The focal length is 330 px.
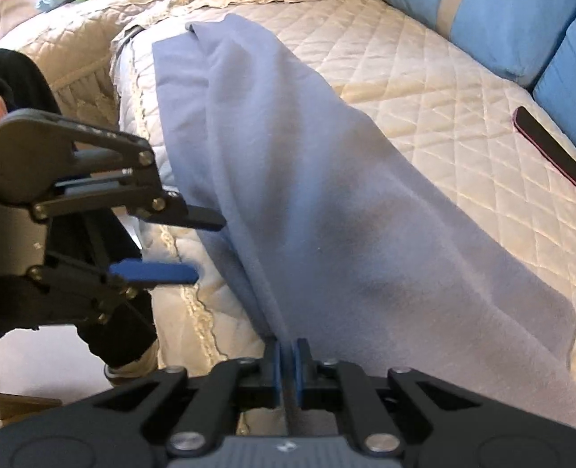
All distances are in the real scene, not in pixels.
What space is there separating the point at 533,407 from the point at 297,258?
0.600 feet

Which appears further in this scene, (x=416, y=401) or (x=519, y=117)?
(x=519, y=117)

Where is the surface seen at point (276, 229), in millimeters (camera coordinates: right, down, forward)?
(-8, -3, 229)

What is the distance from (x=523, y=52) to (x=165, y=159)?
0.566 metres

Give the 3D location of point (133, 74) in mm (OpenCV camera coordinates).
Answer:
(-233, -251, 427)

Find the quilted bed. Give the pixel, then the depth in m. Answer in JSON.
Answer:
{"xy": [442, 112], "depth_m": 0.357}

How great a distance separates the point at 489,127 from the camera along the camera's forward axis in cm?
35.5

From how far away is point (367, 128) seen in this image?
0.872 ft

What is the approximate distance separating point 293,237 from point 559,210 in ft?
1.046

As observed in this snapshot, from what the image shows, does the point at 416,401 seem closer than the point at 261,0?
Yes

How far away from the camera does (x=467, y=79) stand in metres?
0.404

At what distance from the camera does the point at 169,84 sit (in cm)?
36.3

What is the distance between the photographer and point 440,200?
240 millimetres

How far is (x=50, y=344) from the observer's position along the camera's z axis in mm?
566

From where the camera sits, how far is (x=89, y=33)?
0.580 metres

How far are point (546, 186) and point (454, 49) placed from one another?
33.1 cm

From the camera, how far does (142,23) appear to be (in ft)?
1.758

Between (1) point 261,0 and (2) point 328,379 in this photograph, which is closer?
(2) point 328,379
